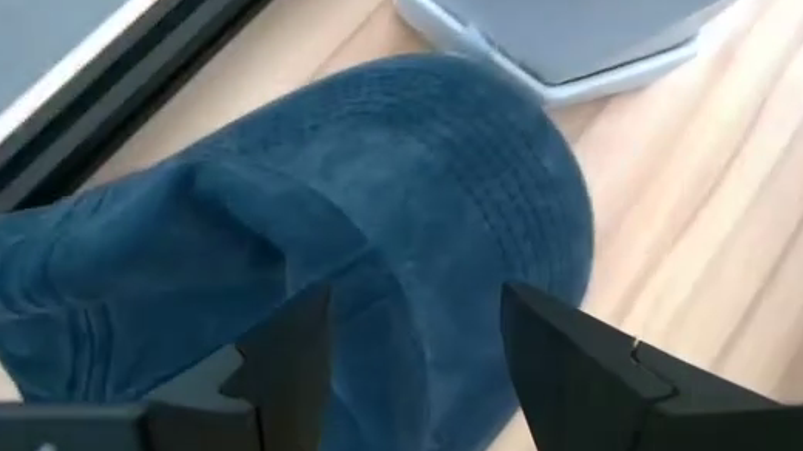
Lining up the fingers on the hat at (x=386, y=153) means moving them 0.7 centimetres to the left and 2.6 centimetres up.
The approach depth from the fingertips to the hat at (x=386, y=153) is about 3.5 centimetres.
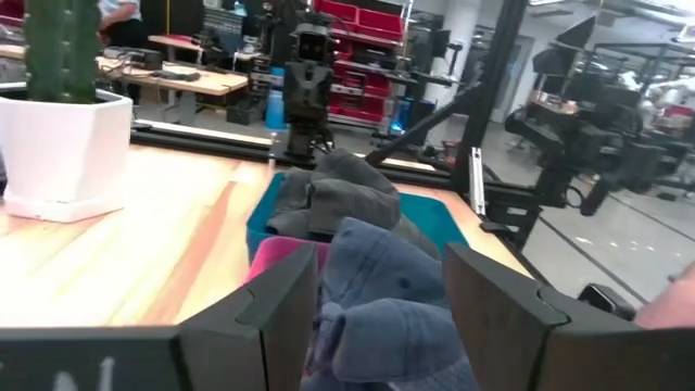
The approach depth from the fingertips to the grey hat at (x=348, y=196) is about 25.0 centimetres.
